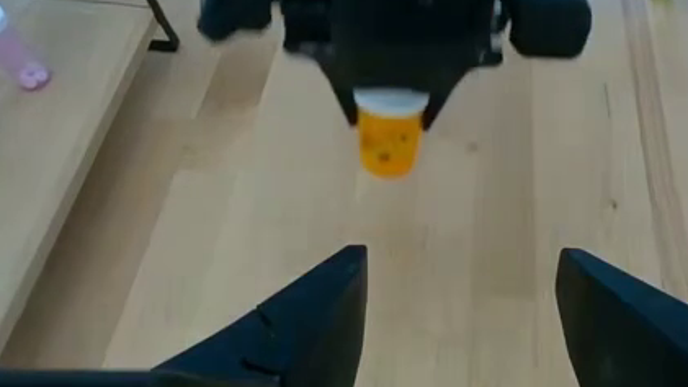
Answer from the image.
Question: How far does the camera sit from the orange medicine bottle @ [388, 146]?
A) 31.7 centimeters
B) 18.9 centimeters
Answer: A

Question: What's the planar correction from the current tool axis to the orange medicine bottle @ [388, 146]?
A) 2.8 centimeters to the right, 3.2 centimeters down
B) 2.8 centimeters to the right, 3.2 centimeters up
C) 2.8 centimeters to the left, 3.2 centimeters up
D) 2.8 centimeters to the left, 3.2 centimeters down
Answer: D

